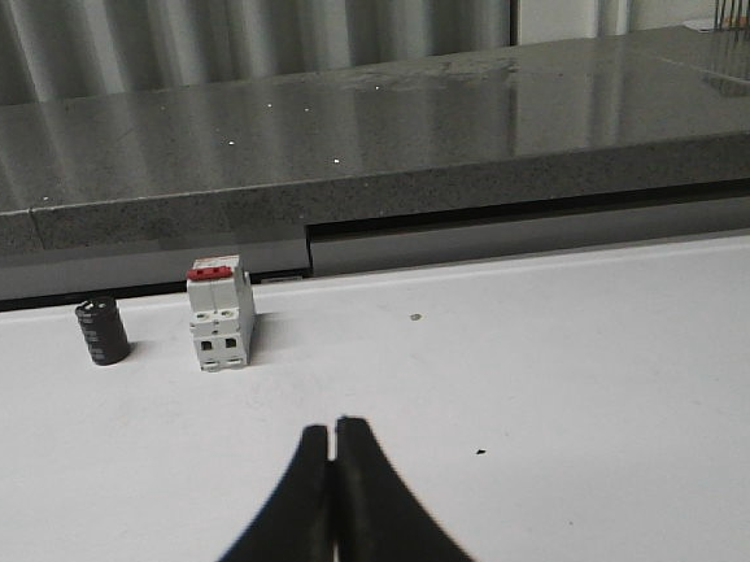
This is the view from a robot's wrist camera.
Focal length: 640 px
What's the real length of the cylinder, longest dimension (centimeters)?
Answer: 5.1 centimeters.
